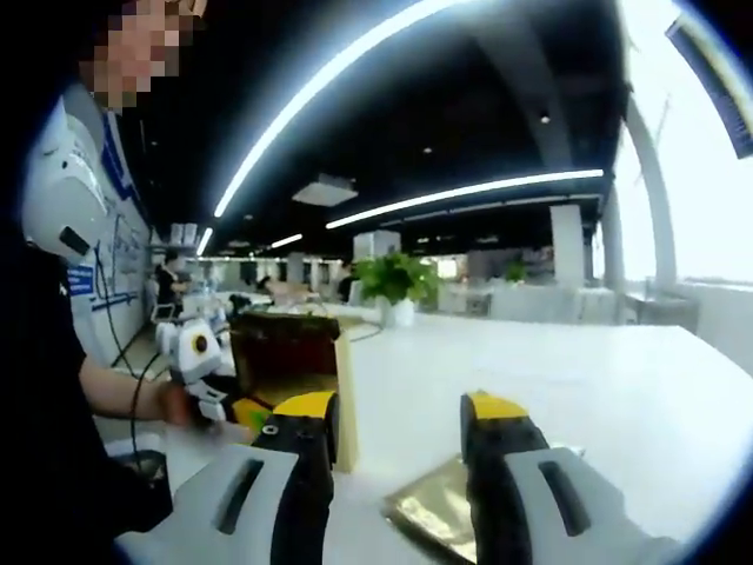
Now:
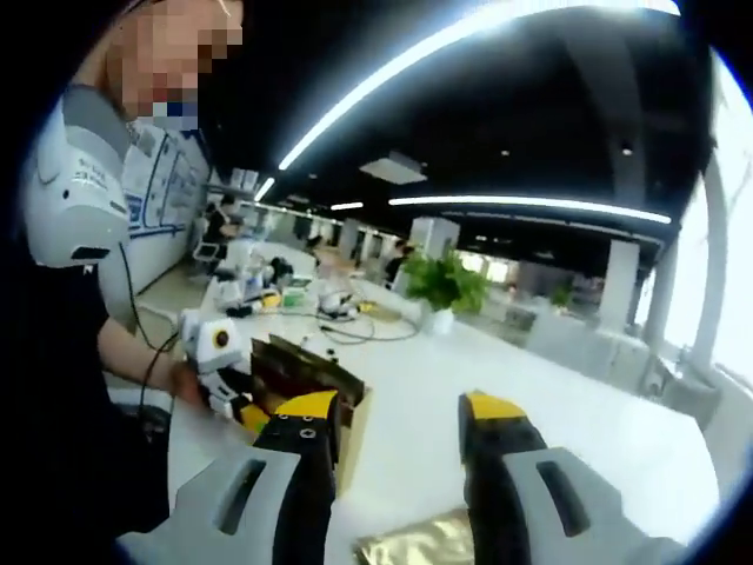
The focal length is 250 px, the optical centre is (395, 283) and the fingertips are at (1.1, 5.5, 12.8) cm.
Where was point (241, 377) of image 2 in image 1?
[226, 379]
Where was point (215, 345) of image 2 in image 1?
[196, 351]
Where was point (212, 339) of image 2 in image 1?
[192, 345]
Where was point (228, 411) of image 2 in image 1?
[220, 412]
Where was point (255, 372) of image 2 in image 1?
[239, 355]
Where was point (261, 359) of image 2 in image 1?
[241, 334]
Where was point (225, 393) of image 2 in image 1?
[214, 396]
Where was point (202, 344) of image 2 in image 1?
[183, 352]
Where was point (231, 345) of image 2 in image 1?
[210, 350]
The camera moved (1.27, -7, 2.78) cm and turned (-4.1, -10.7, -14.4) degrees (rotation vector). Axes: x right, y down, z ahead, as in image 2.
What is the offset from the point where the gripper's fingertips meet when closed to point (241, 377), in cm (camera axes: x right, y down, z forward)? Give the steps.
Match in image 1: (226, 379)
Lens distortion: too large to triangulate
Depth by eye ~ 26.9 cm
Right of the camera ~ -20.4 cm
Down from the camera ~ 12.5 cm
Offset = (right, down, depth) - fingertips = (-20.4, 12.5, 26.9) - (1.1, 5.5, 12.8) = (-21.5, 7.0, 14.1) cm
Is that point where the fingertips would close? no
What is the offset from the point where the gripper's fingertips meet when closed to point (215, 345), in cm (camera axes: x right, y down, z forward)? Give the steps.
Match in image 1: (196, 351)
Lens distortion: too large to triangulate
Depth by eye ~ 24.6 cm
Right of the camera ~ -22.5 cm
Down from the camera ~ 7.8 cm
Offset = (right, down, depth) - fingertips = (-22.5, 7.8, 24.6) - (1.1, 5.5, 12.8) = (-23.6, 2.3, 11.8) cm
Is that point where the fingertips would close? no
